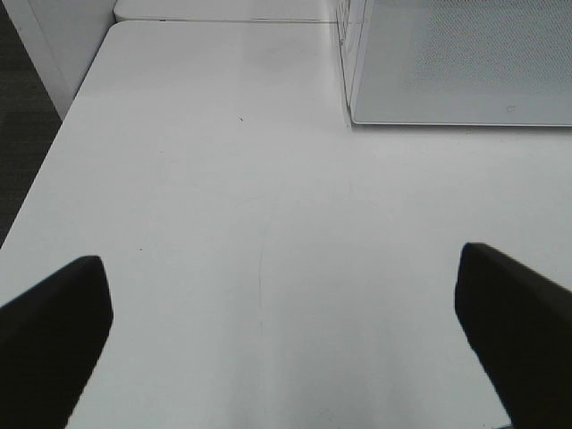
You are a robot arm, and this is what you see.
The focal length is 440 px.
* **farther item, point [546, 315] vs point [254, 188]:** point [254, 188]
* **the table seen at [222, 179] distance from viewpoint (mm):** 474
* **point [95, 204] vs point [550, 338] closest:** point [550, 338]
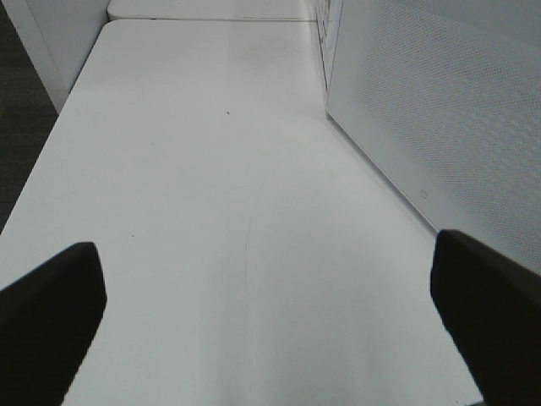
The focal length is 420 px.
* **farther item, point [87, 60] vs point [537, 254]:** point [87, 60]
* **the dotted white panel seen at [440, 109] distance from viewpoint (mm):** 352
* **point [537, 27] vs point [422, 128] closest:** point [537, 27]
